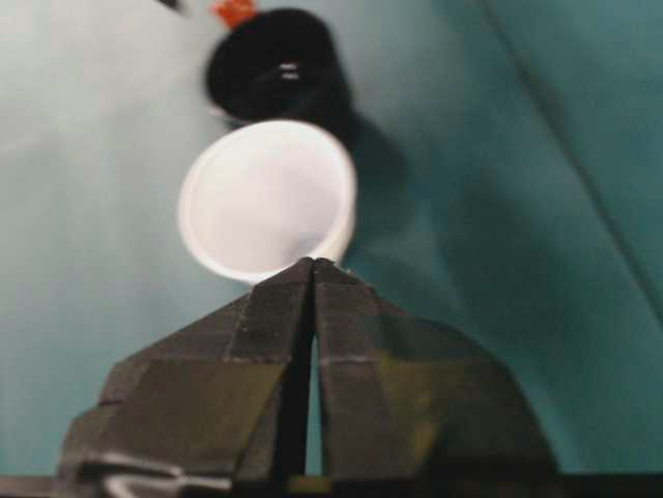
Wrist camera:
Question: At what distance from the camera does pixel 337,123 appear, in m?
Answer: Roughly 0.351 meters from the viewpoint.

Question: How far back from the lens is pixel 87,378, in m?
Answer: 0.357 meters or so.

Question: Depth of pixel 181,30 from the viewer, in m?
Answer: 0.445 meters.

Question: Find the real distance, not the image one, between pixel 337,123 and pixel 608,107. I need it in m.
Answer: roughly 0.145 meters

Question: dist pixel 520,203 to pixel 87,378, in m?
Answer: approx 0.252 meters

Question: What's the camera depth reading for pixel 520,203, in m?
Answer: Somewhere near 0.335 meters.

